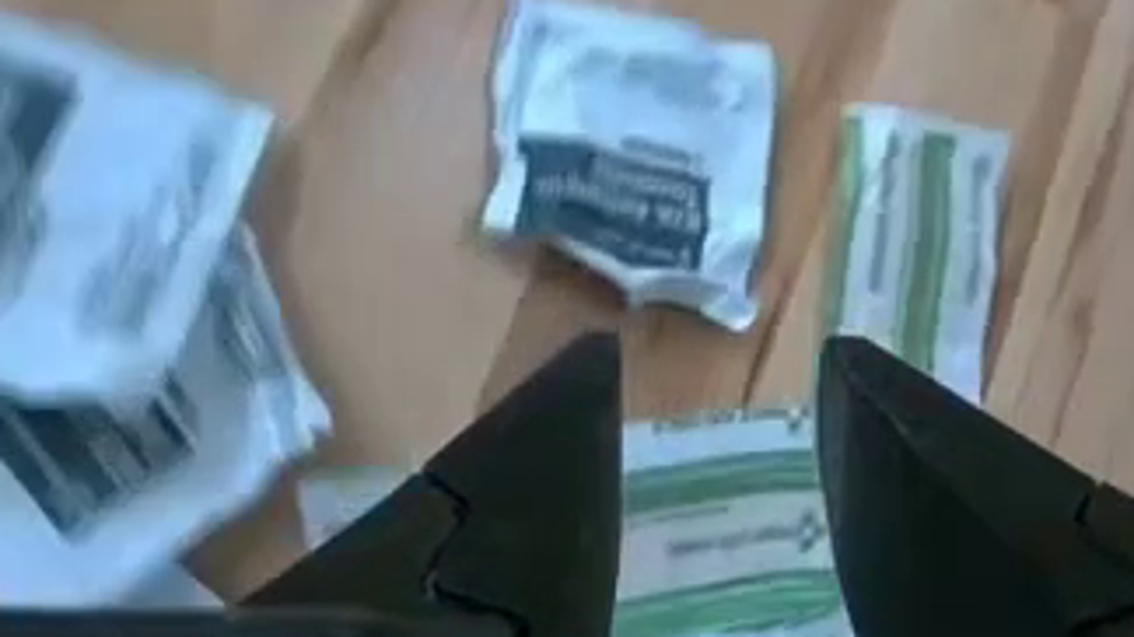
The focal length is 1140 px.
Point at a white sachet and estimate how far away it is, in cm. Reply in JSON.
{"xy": [635, 99], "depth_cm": 19.4}
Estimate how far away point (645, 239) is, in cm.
18.9
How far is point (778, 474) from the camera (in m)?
0.192
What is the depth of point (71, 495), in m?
0.154
